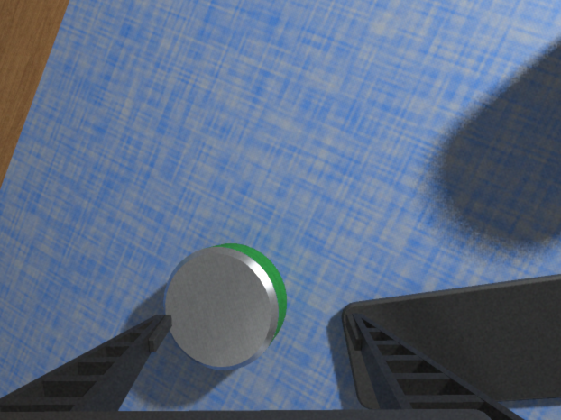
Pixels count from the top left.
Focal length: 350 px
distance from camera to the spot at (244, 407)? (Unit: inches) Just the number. 10.7
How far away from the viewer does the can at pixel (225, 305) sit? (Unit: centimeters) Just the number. 23.8
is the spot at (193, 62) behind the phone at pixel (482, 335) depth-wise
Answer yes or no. Yes
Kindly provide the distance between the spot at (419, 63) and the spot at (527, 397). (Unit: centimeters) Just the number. 22.6
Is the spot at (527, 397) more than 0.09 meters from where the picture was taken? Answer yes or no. Yes
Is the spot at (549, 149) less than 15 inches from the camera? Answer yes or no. Yes
